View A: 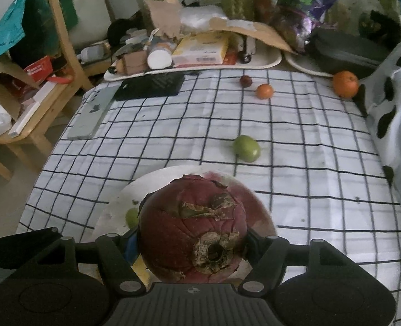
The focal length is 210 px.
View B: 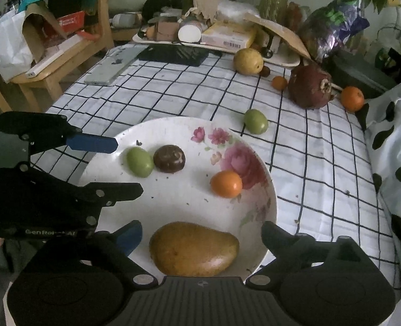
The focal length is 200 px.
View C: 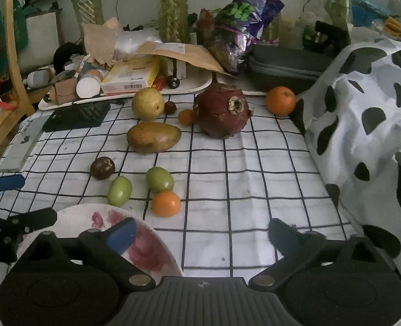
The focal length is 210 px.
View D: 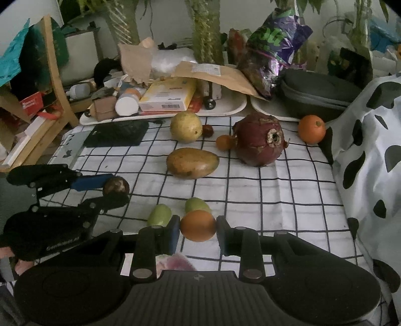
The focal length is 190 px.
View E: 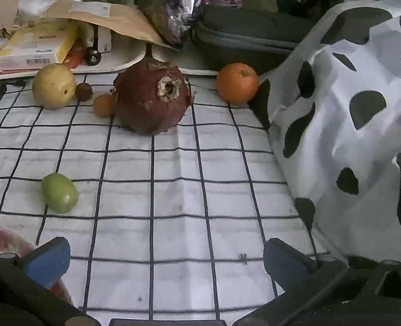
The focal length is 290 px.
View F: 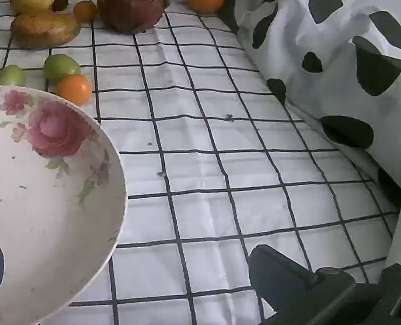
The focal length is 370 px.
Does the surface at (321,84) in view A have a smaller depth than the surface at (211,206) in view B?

Nope.

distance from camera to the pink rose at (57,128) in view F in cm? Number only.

26

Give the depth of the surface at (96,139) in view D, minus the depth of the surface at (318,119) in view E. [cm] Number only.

9

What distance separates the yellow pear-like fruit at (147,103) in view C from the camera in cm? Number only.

30

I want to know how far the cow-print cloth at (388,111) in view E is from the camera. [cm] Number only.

26

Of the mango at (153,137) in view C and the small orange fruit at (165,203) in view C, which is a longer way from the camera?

mango

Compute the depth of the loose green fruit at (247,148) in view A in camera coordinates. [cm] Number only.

25

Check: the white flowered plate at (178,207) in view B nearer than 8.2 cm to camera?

Nope.

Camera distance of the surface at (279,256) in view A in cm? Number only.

7

